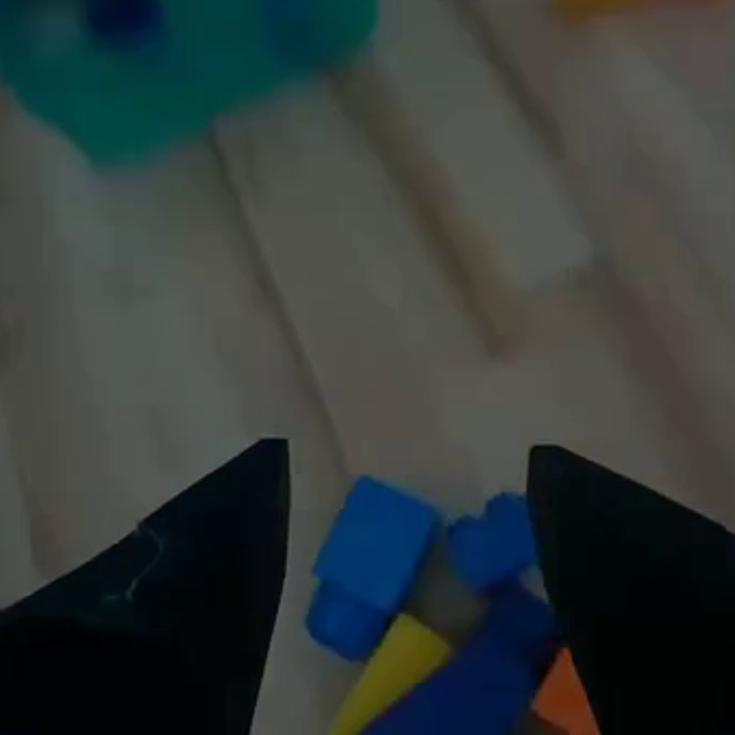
Input: Sideways direction to move the gripper away from the blue block located at column 490, row 538?
Options: left | right
Output: left
Input: In camera-relative terms, what left/right, up/down and forward/back movement carries the blue block located at column 490, row 538 to the position of the yellow block located at column 414, row 651?
Options: right 25mm / up 40mm / forward 5mm | left 25mm / down 40mm / forward 5mm | left 25mm / up 40mm / forward 5mm | right 25mm / down 40mm / forward 5mm
Output: left 25mm / down 40mm / forward 5mm
